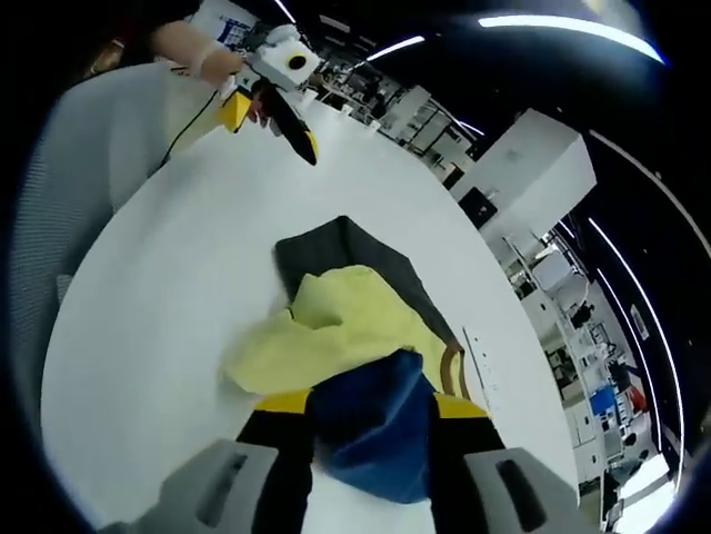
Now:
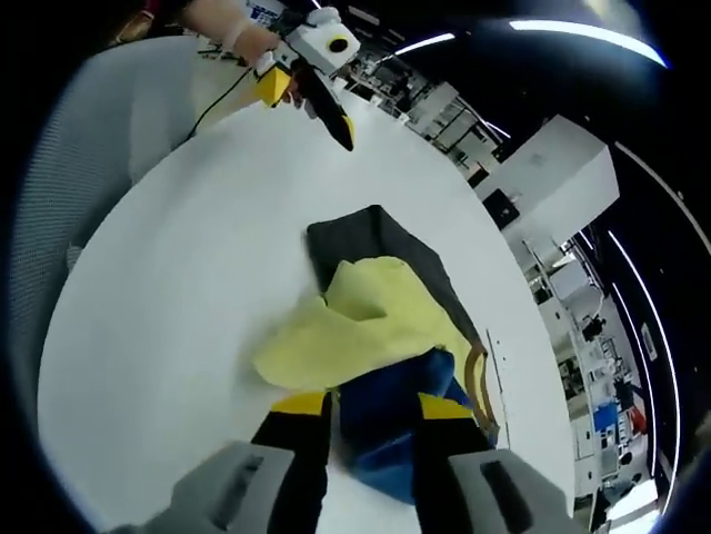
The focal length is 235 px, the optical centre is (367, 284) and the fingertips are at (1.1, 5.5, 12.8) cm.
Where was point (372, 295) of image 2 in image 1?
[338, 304]
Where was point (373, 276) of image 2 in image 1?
[339, 285]
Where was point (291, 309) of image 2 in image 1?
[262, 321]
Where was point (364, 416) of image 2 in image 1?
[335, 416]
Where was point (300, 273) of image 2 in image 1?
[270, 286]
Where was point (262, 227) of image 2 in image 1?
[234, 246]
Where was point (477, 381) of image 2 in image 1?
[454, 378]
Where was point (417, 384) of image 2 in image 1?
[383, 384]
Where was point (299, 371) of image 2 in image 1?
[271, 377]
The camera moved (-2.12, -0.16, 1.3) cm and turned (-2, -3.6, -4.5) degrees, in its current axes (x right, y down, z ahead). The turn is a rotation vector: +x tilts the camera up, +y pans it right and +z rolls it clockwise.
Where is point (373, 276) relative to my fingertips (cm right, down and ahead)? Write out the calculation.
Same point in image 1: (339, 285)
Lens distortion: small
With the camera's turn undone = (339, 285) rotated by (2, 3.6, 4.5) degrees = (354, 275)
Shift in x = 354 - 373 = -19 px
Pixels from centre = 354 - 367 = -13 px
Depth = (focal length * move right - pixels from centre * move ahead) / shift = (235 * (-2.12) - (-13) * 1.3) / (-19) = (-498.2 - (-16.9)) / (-19) = -481.3 / (-19) = 25.3 cm
Right of the camera = (x - centre x) * depth / focal length = (373 - 367) * 25.3 / 235 = 0.6 cm
Down from the camera = (y - centre y) * depth / focal length = (276 - 284) * 25.3 / 235 = -0.9 cm
From the fingertips = (right, down, depth) - fingertips = (0.6, -0.9, 25.3) - (1.1, 5.5, 12.8) = (-0.5, -6.4, 12.5) cm
Between the fingers? no
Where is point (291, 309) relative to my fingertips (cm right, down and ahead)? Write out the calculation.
Same point in image 1: (262, 321)
Lens distortion: too large to triangulate
Depth by eye ≈ 19.6 cm
Right of the camera ≈ -6.6 cm
Down from the camera ≈ 2.2 cm
From the fingertips = (right, down, depth) - fingertips = (-6.6, 2.2, 19.6) - (1.1, 5.5, 12.8) = (-7.7, -3.3, 6.8) cm
Between the fingers? no
